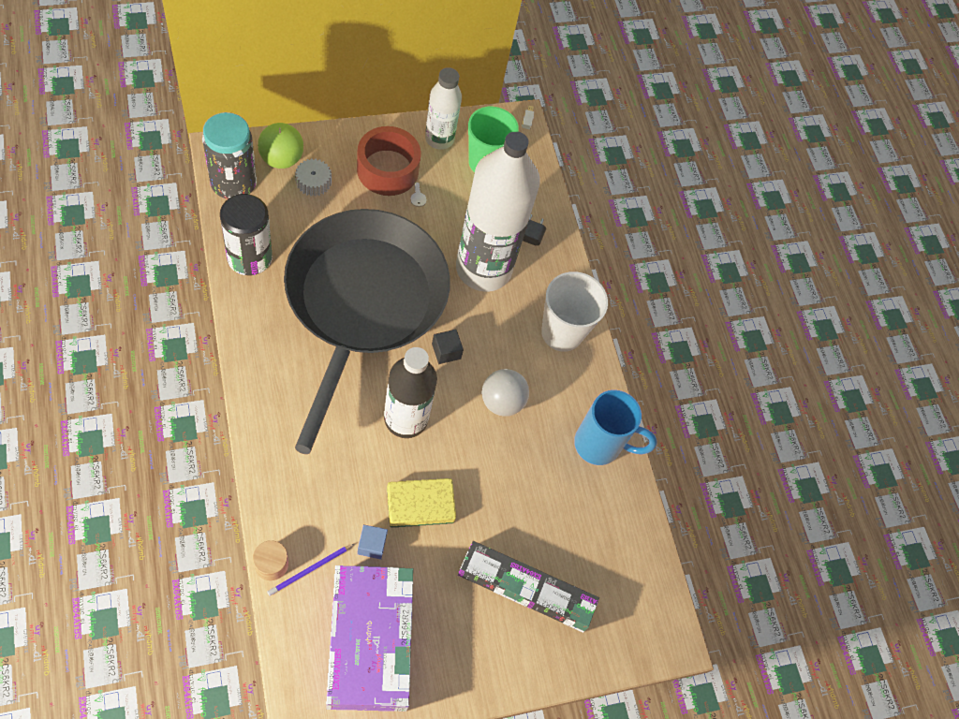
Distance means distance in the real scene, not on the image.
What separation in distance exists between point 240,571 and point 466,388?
2.376 ft

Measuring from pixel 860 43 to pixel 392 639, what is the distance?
7.235ft

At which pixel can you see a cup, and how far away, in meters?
[488,131], 1.658 meters

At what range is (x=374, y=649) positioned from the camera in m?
1.280

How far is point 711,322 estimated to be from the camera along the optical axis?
2.338m

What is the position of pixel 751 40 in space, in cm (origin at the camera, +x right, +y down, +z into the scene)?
(71.0, -83.3, 272.8)

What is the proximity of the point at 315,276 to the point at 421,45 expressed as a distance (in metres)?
0.550

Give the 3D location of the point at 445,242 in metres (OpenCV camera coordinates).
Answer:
(-0.053, -0.179, 1.608)

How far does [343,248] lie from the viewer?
1576 millimetres

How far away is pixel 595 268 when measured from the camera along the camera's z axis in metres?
2.360

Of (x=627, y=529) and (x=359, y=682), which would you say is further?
(x=627, y=529)

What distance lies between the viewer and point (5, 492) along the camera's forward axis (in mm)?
1972

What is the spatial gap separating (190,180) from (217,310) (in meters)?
0.917

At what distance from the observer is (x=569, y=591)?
1.361 metres

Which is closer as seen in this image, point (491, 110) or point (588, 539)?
point (588, 539)

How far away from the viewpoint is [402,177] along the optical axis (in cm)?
159.7

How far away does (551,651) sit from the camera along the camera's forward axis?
1.359 metres

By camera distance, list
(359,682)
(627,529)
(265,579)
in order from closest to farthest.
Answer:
(359,682) < (265,579) < (627,529)
